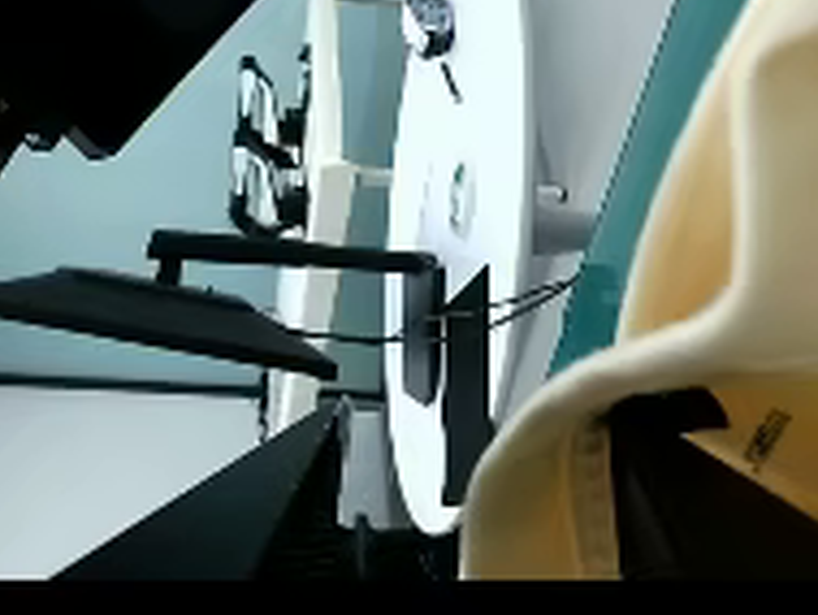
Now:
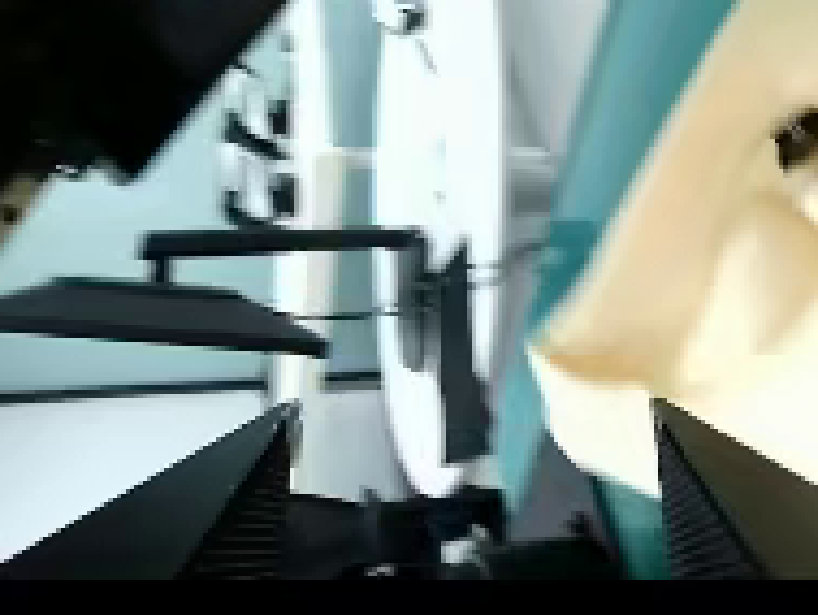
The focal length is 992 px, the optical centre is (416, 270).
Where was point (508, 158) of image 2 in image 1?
[533, 193]
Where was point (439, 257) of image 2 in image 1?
[453, 288]
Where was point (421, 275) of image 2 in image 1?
[438, 306]
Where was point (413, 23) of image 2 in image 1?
[438, 46]
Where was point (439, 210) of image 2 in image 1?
[455, 239]
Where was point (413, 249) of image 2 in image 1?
[427, 276]
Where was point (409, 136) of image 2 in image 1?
[427, 160]
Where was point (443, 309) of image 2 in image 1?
[448, 341]
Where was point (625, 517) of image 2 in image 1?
hidden
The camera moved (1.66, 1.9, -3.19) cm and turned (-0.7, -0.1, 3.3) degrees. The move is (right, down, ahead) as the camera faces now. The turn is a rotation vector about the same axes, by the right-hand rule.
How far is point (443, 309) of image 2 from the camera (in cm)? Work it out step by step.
Match in image 1: (448, 341)
Lens distortion: small
Without the rotation = (448, 341) rotated by (0.7, 0.1, -3.3) degrees = (453, 327)
Disparity in y = 327 - 309 = 18 px
Pixels from centre = 327 - 270 = 57 px
Depth = (focal length * move down - pixels from centre * move ahead) / disparity = (992 * 1.9 - 57 * (-3.19)) / 18 = (1884.8 - (-181.83)) / 18 = 2066.63 / 18 = 114.8 cm
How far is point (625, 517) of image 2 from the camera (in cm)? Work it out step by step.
Match in image 1: hidden, so can't triangulate
Depth by eye ≈ 53.7 cm
